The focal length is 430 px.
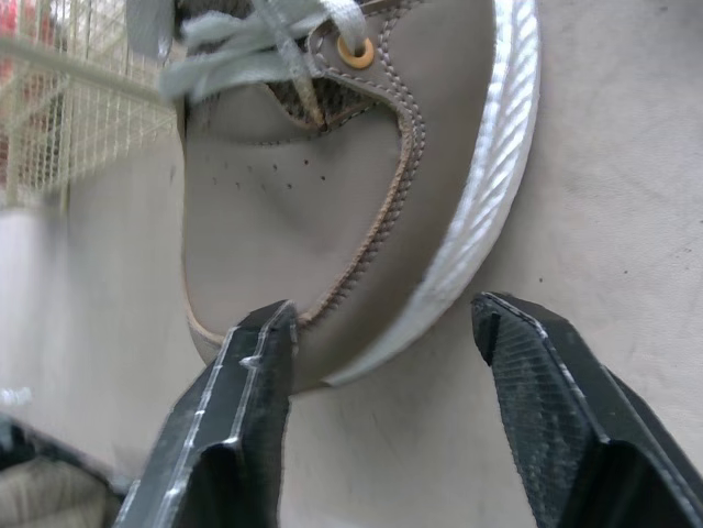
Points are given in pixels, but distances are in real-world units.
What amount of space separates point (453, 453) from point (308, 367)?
0.060 m

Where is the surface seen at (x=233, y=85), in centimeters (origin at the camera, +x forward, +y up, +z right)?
(12.8, 5.5, -3.6)

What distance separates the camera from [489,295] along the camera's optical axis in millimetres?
109

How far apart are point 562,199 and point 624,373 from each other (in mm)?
48

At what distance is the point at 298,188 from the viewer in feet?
0.406

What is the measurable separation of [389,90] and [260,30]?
0.041m

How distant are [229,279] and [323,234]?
0.125 feet

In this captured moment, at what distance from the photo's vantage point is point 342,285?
105 millimetres

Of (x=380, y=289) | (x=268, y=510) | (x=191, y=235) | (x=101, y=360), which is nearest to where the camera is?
(x=268, y=510)

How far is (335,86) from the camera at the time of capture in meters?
0.111

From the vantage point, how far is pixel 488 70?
0.100 metres

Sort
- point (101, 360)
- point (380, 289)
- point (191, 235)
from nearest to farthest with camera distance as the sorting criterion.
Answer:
point (380, 289) < point (191, 235) < point (101, 360)

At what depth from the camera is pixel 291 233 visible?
0.125 m

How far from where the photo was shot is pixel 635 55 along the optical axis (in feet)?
0.363

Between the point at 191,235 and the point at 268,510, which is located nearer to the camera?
the point at 268,510

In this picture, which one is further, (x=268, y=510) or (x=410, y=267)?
(x=410, y=267)

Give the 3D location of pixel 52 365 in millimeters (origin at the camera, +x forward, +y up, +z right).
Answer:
(366, -83, -258)

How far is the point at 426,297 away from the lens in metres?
0.109

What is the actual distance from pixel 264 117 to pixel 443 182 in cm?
5.9

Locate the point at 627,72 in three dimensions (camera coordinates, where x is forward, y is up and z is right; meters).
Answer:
(0.111, 0.051, 0.072)

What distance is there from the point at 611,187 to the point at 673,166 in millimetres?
14

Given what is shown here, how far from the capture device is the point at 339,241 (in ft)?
0.372
